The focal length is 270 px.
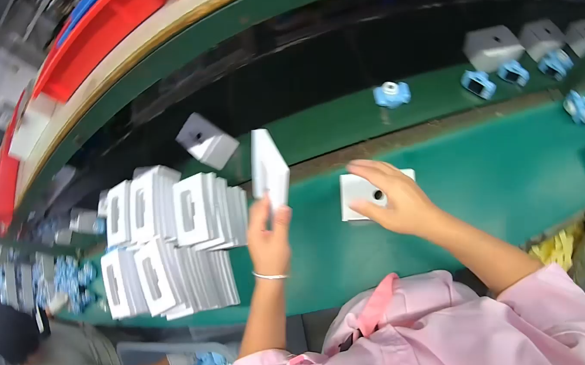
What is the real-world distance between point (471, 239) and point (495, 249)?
0.041 metres

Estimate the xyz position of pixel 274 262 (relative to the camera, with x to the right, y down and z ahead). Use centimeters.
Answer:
(-2.7, 11.2, 36.5)

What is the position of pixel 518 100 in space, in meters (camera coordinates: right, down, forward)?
(0.604, -0.236, 0.503)

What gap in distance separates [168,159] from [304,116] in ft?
2.437

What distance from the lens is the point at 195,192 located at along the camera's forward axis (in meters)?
0.535

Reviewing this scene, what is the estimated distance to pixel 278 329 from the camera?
1.188 ft

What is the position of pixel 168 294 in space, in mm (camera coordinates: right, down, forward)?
(-246, 208, 435)

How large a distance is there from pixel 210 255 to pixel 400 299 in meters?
0.443

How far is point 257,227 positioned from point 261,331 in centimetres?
15.9

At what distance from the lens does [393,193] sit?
0.999ft

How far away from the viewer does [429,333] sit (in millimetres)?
204

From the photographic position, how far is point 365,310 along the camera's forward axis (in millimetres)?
362

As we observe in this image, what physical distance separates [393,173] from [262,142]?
182 mm

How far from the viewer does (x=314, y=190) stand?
0.626 m

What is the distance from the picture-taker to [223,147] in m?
0.695

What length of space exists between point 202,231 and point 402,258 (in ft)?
1.415

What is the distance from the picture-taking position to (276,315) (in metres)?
0.361

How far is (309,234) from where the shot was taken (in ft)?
2.049
